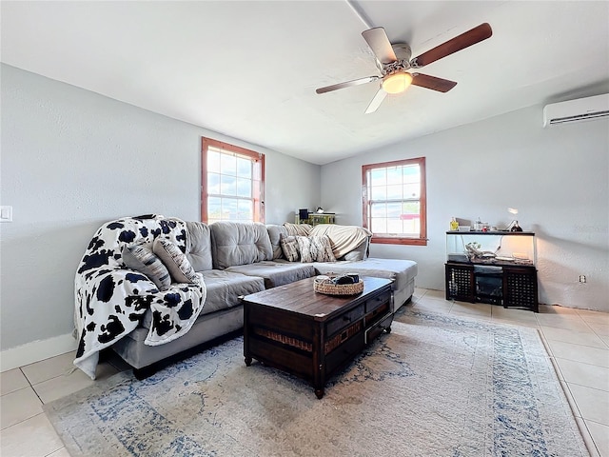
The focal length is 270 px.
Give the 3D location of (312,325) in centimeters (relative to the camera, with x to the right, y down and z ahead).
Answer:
(5, 59, 167)

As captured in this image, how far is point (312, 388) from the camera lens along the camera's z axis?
1.75 meters

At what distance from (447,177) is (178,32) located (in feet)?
13.5

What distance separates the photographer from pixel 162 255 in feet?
7.52

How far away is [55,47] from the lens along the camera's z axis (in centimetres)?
197

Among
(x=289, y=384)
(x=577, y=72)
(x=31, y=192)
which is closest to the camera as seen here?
(x=289, y=384)

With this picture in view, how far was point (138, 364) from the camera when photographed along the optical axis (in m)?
1.86

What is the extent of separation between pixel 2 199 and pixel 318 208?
4.48m

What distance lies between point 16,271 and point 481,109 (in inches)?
210

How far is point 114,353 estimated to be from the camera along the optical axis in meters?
2.28

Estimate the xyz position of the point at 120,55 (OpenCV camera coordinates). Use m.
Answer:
(-1.42, -1.34, 2.11)

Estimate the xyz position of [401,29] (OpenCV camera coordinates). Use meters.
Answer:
(0.77, -1.59, 2.17)

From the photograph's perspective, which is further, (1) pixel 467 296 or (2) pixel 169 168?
(1) pixel 467 296

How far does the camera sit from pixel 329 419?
146 centimetres

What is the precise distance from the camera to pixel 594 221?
344cm

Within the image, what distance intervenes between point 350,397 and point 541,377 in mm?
1376

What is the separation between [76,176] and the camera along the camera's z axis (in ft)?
8.04

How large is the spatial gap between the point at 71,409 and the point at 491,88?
15.4ft

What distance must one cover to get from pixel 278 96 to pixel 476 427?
315 cm

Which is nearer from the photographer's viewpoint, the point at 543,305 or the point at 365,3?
the point at 365,3

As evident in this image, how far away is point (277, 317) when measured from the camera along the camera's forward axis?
6.09 feet

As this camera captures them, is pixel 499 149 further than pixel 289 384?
Yes

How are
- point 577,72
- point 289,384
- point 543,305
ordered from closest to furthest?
point 289,384 < point 577,72 < point 543,305
